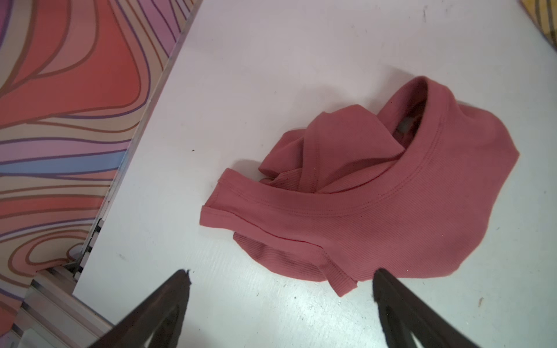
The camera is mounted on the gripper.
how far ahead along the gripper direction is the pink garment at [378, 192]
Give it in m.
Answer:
The pink garment at [378, 192] lies ahead of the gripper tips, along the gripper axis, by 0.082 m.
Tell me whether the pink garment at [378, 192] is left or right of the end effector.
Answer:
Measured against the claw, the pink garment at [378, 192] lies right.
